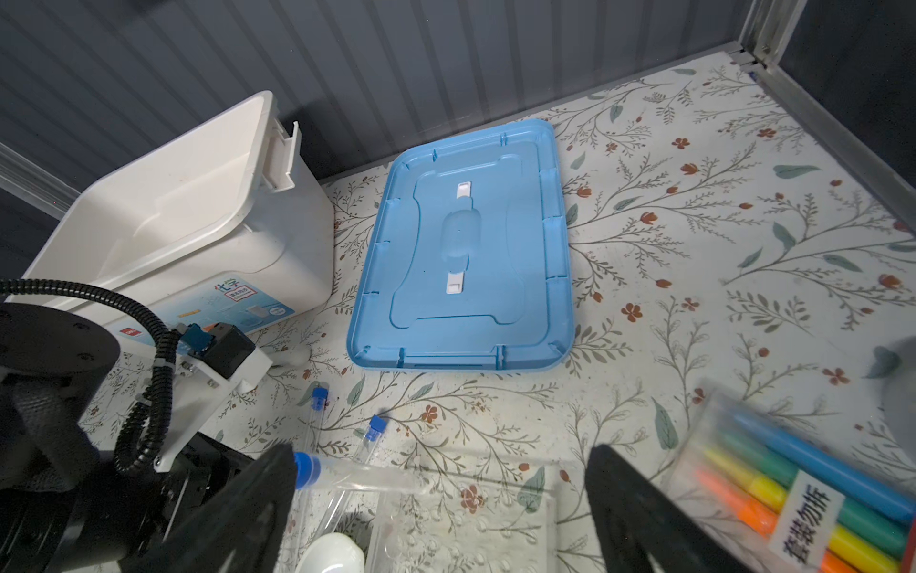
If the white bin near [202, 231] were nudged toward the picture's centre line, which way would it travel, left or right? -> right
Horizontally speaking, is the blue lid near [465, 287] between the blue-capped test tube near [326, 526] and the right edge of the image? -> yes
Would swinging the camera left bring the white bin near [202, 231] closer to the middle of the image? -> yes
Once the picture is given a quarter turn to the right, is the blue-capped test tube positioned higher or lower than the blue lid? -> higher
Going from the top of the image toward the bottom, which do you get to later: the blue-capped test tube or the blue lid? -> the blue-capped test tube
